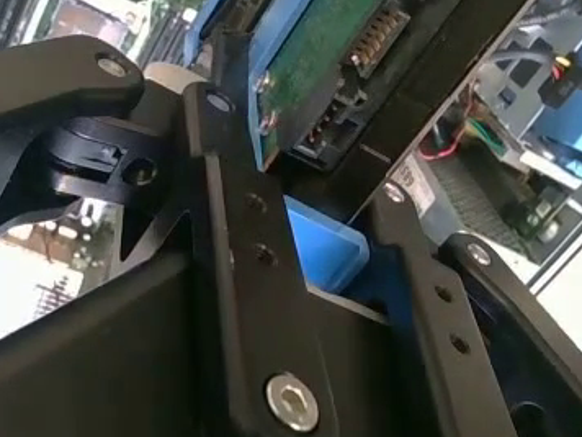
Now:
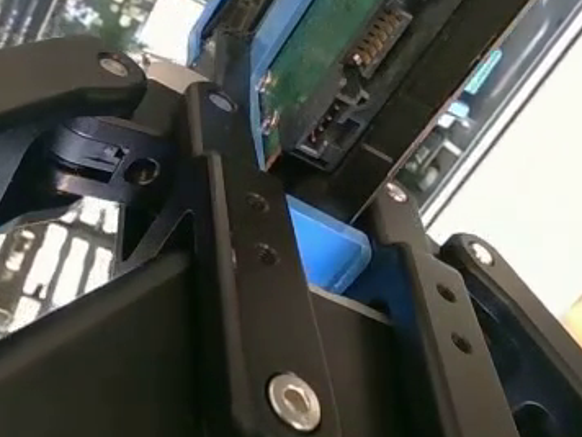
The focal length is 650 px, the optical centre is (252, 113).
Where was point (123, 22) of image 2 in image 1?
hidden
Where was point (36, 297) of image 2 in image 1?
hidden
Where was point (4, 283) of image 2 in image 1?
hidden
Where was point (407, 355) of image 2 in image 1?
on the gripper
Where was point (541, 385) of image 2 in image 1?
on the gripper
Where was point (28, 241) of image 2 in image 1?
hidden
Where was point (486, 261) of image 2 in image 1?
on the gripper
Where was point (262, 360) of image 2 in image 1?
on the gripper
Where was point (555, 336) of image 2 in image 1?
on the gripper
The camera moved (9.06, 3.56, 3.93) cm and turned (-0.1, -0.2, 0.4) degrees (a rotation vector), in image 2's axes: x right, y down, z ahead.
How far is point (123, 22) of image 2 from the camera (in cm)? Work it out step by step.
In image 1: hidden, so can't triangulate
Depth ~ 45.3 cm
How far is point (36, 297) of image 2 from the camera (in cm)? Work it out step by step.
In image 1: hidden, so can't triangulate
Depth ~ 45.2 cm
